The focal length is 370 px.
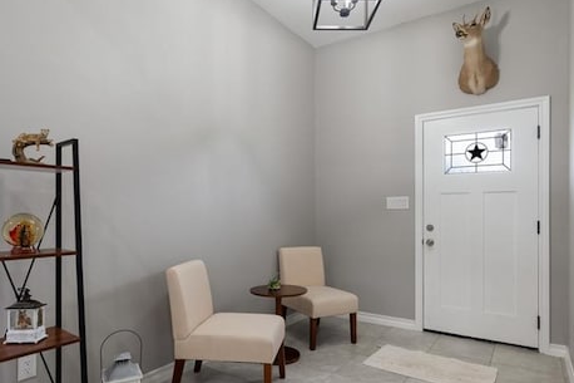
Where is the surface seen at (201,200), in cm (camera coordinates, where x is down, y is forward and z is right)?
(7, 291, -68)

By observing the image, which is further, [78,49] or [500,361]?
[500,361]

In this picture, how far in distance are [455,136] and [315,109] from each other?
158 cm

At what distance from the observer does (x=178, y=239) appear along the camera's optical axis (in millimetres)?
2708

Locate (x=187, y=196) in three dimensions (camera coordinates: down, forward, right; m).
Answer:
(0.04, 2.79, -0.75)

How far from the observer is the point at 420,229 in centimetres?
370

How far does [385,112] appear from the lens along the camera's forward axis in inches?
156

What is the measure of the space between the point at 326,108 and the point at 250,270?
82.3 inches

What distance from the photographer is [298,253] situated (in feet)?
12.2

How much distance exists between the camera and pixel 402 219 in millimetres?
3800

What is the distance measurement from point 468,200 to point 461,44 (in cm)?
145

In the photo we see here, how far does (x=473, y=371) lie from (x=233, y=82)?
9.82 feet

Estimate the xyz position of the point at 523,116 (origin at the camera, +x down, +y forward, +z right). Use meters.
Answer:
(-0.64, 3.29, 2.05)

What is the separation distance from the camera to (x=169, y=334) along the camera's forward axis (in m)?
2.63

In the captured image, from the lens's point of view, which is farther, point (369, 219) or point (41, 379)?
point (369, 219)

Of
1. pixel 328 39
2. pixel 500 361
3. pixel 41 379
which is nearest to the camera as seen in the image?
pixel 41 379

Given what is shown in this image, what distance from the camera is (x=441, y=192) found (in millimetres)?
3622

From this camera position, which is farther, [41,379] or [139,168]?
[139,168]

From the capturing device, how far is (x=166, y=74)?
2.68 metres

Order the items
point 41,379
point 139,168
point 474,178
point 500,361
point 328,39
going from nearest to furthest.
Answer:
point 41,379
point 139,168
point 500,361
point 474,178
point 328,39

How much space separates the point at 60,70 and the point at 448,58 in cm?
326

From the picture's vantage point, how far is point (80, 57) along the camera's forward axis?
219 cm

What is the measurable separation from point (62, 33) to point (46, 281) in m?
1.38
